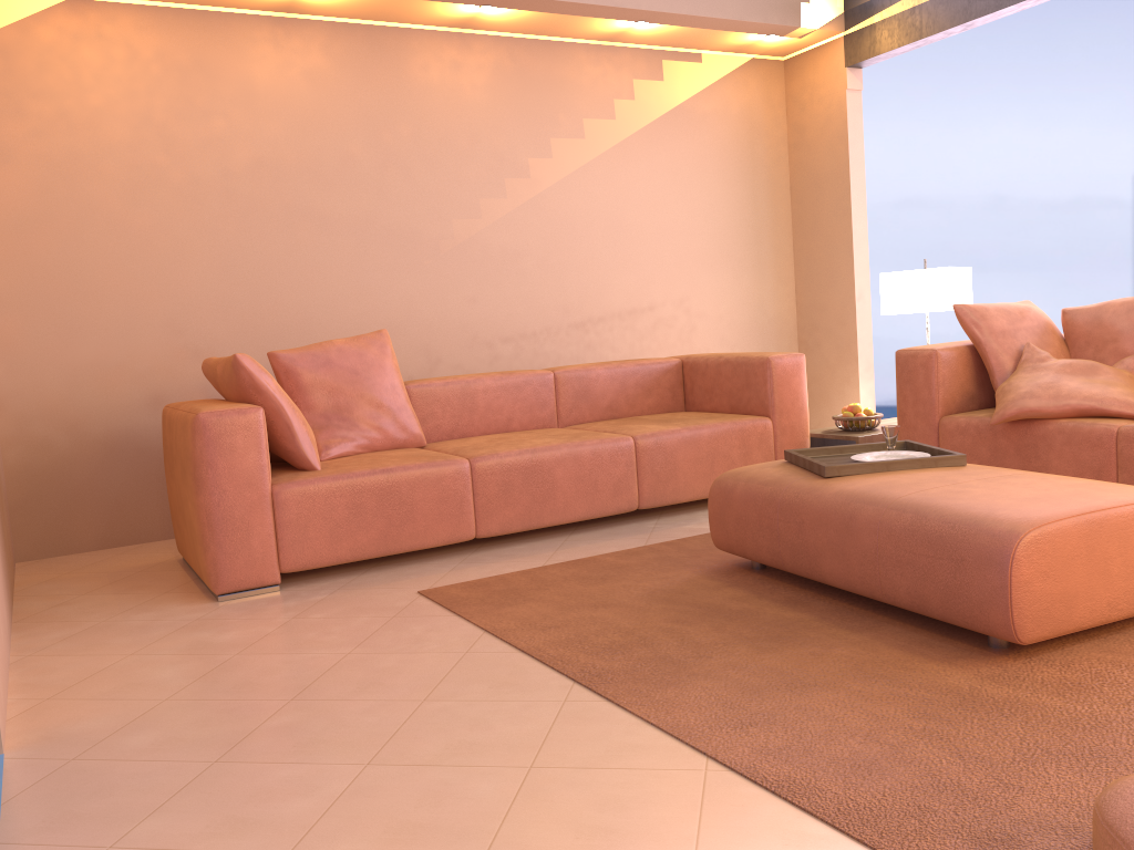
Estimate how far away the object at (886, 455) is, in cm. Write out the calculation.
Endpoints: (851, 459), (928, 453)
Real size: about 24.3 cm
Apparent size = sqrt((928 - 851)^2 + (459 - 453)^2) = 77 px
Focal length: about 980 px
Distance = focal length * real size / apparent size = 980 * 24.3 / 77 = 309.3 cm
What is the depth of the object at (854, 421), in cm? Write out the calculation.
Endpoints: (832, 419), (883, 417)
Real size: about 24.3 cm
Apparent size = sqrt((883 - 832)^2 + (419 - 417)^2) = 51 px
Distance = focal length * real size / apparent size = 980 * 24.3 / 51 = 466.9 cm
